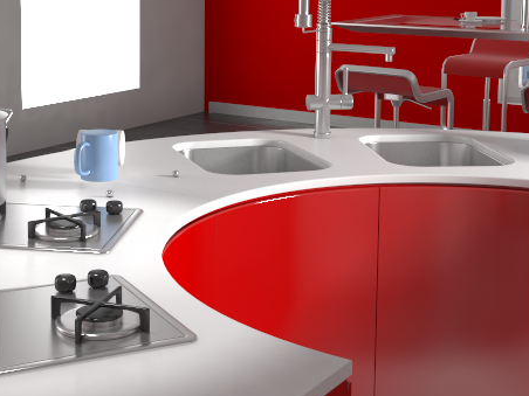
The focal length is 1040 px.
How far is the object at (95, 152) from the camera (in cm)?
222.0
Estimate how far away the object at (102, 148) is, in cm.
235.0
